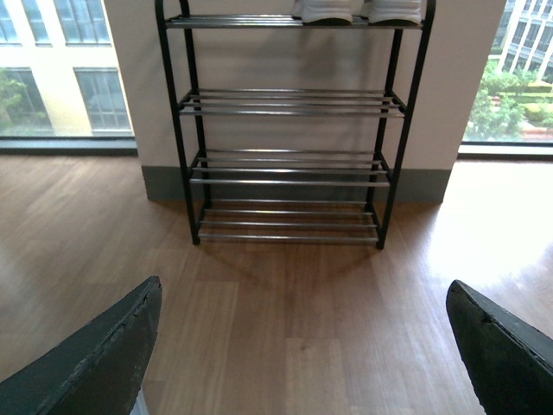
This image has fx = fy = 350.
Along the camera's viewing axis, the spot at pixel <112, 291> is 79 centimetres out.
From the viewpoint of this photo, the spot at pixel <235, 371> is 63 centimetres away.
Looking through the camera, the spot at pixel <258, 285> is about 81 centimetres away.
The range from the camera to the spot at pixel <284, 294> is 79 centimetres.
